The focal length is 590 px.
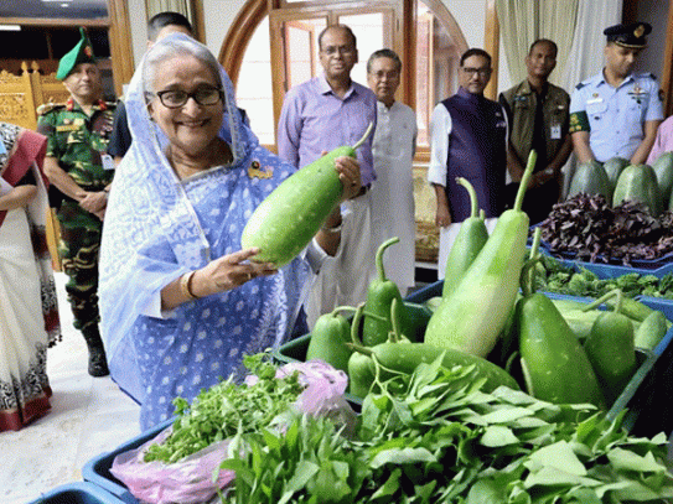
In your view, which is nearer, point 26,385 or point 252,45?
point 26,385

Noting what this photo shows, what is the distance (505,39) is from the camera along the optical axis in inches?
207

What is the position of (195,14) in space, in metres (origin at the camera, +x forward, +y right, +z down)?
(6.80, -1.60, -2.71)

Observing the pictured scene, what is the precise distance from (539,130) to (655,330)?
131 inches

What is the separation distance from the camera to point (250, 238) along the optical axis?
4.43 feet

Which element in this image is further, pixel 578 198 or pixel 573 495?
pixel 578 198

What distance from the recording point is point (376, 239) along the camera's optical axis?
4.52 meters

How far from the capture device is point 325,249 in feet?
5.60

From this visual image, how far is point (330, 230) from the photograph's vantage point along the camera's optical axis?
1694mm

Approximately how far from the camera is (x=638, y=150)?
11.8 ft

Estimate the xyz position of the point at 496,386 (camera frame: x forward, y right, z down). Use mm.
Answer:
(881, 241, 203)

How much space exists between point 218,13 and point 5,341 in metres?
4.94

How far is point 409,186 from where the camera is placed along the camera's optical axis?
458 centimetres

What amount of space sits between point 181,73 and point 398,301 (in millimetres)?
776

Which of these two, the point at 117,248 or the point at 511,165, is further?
the point at 511,165

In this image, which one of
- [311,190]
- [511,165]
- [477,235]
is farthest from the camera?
[511,165]

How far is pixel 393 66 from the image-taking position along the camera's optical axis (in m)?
4.11

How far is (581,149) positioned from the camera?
3802mm

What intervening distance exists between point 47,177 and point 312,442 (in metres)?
2.95

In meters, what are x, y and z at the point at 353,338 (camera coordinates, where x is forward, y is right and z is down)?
(1.00, 0.03, 0.15)

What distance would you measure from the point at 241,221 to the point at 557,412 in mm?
1016

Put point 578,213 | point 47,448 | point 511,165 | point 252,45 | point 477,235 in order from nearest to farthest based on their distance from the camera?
1. point 477,235
2. point 578,213
3. point 47,448
4. point 511,165
5. point 252,45

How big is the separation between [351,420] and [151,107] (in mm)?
997
